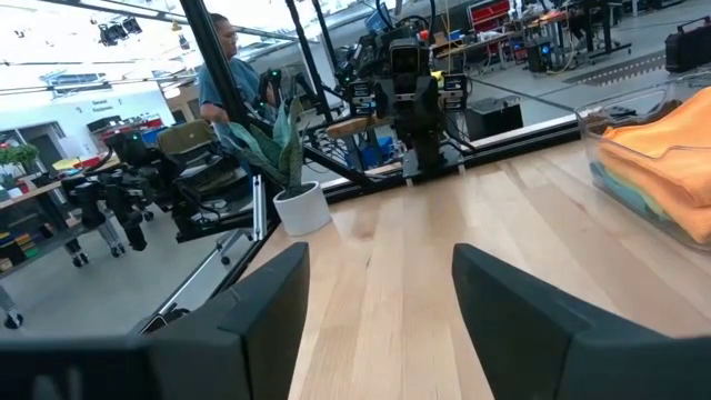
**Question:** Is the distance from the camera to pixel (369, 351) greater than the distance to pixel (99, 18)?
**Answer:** No.

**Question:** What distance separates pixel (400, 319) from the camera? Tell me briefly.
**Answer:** From the viewpoint of this photo, pixel (400, 319) is 0.379 m away.

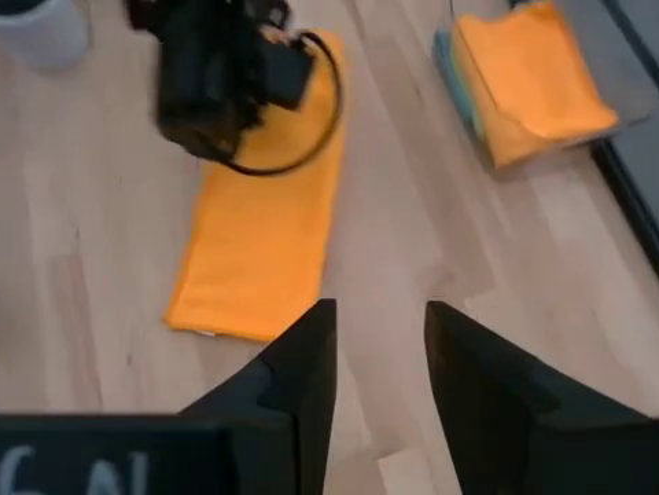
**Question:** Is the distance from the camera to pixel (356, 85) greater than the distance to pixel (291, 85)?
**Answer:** Yes.

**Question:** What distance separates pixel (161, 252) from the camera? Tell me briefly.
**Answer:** From the viewpoint of this photo, pixel (161, 252) is 0.480 m away.

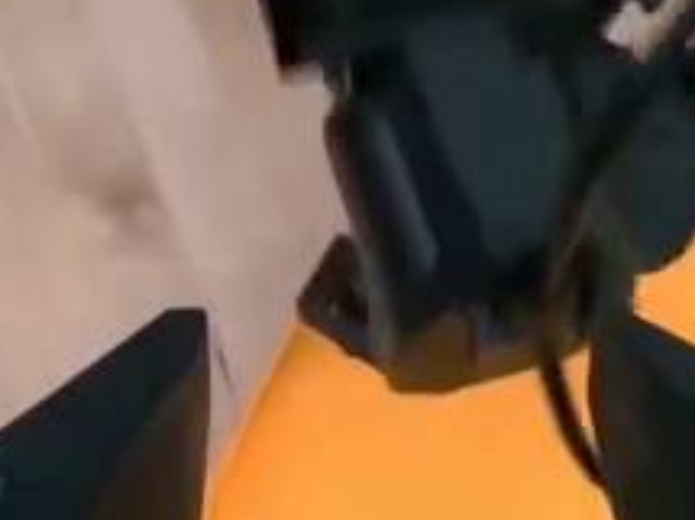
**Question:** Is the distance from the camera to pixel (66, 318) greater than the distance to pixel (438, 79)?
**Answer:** Yes.

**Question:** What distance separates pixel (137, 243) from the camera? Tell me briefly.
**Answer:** From the viewpoint of this photo, pixel (137, 243) is 0.476 m away.

